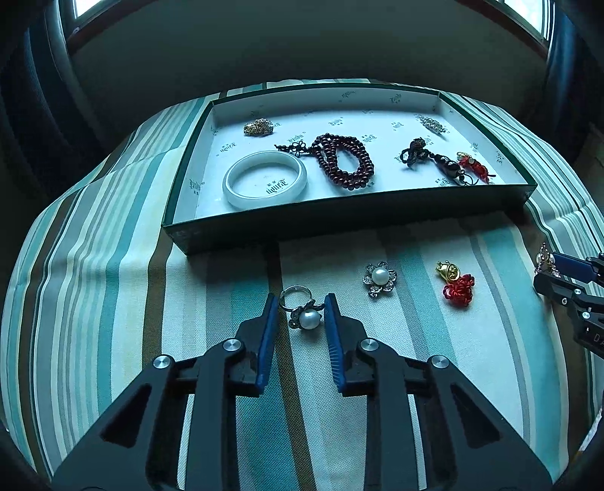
**Question:** camera to the point at (121,210) distance pls
Use centimeters. A rough figure will do. Don't use digits.
**Answer:** Nineteen centimetres

**Question:** What's the front-to-back distance from the point at (309,398) to the point at (154,162), relative to the camera? Use centimeters. A rough figure will do. Don't use digits.
**Answer:** Thirteen centimetres

**Question:** Is the point at (256,193) farther from the camera than the point at (411,258)? Reply YES or NO.
**Answer:** YES

**Question:** ok so the point at (161,169) and the point at (431,351), which one is further away from the camera in this shot
**Answer:** The point at (161,169)

**Question:** Report the point-to-point distance between the point at (431,351) and the point at (309,398). Use centimeters. A rough figure will do. Don't use digits.
**Answer:** Seven centimetres

**Question:** What is the distance between the point at (154,162) and the point at (121,210), measured point to point? Use centimeters. A rough figure will do. Don't use digits.
**Answer:** Eight centimetres

